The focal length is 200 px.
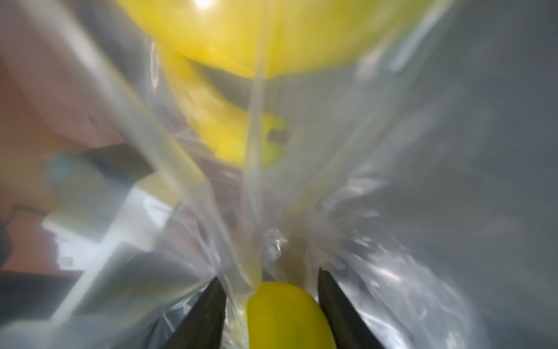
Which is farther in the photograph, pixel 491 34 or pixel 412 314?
pixel 412 314

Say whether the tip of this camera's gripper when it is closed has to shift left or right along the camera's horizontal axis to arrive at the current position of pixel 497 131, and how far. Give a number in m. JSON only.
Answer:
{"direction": "right", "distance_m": 0.066}

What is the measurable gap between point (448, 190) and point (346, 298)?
0.05 meters

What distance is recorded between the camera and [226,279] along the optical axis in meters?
0.10

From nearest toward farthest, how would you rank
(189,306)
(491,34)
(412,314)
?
(491,34), (412,314), (189,306)

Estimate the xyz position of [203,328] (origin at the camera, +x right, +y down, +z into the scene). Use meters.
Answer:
(-0.023, 0.049, 0.065)

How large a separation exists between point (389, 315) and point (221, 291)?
0.08 meters

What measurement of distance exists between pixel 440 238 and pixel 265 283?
0.213ft

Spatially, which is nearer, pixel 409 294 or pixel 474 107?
pixel 474 107

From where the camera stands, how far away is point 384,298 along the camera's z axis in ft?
0.29

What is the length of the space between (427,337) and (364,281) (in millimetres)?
29

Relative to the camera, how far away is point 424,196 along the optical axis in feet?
0.23

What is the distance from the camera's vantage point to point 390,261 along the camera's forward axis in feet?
0.27

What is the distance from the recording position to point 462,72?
0.199 feet

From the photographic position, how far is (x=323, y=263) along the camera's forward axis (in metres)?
0.10

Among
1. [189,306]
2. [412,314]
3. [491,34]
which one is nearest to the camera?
[491,34]

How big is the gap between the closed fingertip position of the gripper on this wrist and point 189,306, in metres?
0.09

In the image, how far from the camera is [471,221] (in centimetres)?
6.5

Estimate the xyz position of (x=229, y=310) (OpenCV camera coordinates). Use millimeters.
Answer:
(-27, 81, 121)

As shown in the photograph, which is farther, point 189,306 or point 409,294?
point 189,306

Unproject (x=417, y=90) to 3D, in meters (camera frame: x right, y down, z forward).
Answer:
(0.051, -0.026, 0.069)

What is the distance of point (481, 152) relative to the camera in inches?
2.40

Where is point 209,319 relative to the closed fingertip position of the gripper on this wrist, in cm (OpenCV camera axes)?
(-2.3, -0.1, -2.5)

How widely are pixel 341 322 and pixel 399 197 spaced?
0.05 meters

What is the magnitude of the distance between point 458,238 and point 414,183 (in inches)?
0.88

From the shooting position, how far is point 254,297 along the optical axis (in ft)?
0.23

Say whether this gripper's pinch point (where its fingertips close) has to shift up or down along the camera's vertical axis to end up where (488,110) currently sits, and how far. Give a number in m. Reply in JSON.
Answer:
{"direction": "up", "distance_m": 0.067}
